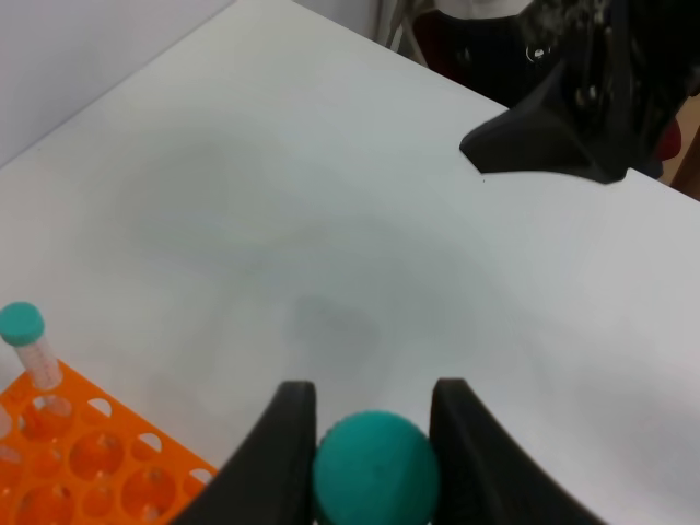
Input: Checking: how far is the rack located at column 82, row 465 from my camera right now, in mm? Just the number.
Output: 372
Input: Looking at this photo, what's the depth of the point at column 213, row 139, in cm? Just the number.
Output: 56.2
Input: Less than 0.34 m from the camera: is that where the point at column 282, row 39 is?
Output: No
